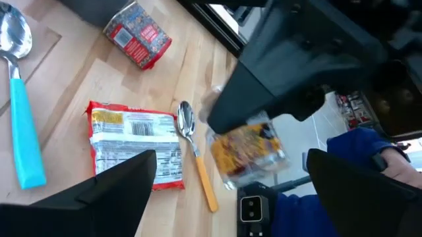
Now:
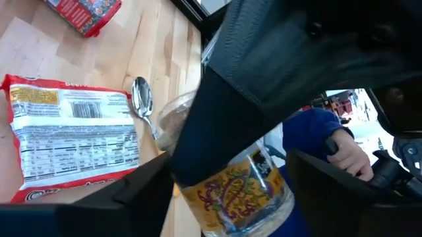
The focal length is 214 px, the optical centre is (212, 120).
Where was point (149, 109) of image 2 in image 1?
[191, 130]
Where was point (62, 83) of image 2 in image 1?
[126, 107]
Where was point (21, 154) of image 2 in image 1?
[96, 162]
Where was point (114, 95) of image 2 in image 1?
[164, 117]
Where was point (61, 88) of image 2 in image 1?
[125, 111]
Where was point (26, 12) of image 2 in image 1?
[103, 54]
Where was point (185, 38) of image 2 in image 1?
[224, 65]
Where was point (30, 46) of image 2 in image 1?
[104, 79]
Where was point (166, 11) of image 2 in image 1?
[207, 43]
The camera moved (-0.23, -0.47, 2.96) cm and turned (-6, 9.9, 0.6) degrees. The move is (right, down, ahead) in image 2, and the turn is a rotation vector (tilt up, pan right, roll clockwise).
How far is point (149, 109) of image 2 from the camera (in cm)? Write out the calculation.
Same point in image 1: (191, 130)
Lens distortion: small
Without the rotation = (191, 130) rotated by (6, -9.9, -0.6) degrees = (153, 108)
Disparity in x = 153 − 149 = 4 px, too small to triangulate
Depth by eye ≈ 33.5 cm
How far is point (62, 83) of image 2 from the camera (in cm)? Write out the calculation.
Same point in image 1: (126, 107)
Lens distortion: small
Without the rotation = (126, 107) rotated by (6, -9.9, -0.6) degrees = (78, 83)
Disparity in x = 78 − 62 = 16 px
Pixels from centre = 78 − 212 = -134 px
Depth = (focal length × move right − pixels from centre × move ahead) ÷ disparity = (214 × (-0.23) − (-134) × 2.96) ÷ 16 = (-49.22 − (-396.64)) ÷ 16 = 347.42 ÷ 16 = 21.7 cm
